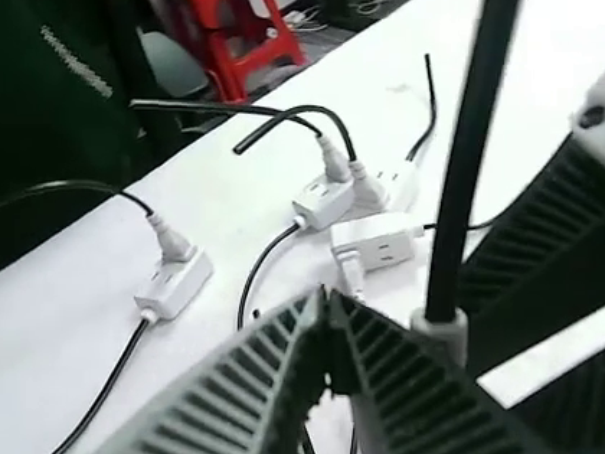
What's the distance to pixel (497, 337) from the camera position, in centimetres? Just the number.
11.8
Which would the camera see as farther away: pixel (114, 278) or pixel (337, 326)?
pixel (114, 278)
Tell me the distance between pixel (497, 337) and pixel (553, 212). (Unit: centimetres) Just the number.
2.5
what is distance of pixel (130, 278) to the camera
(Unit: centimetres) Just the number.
41.8
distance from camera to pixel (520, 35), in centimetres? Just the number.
46.5
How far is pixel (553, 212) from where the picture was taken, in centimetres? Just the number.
11.2
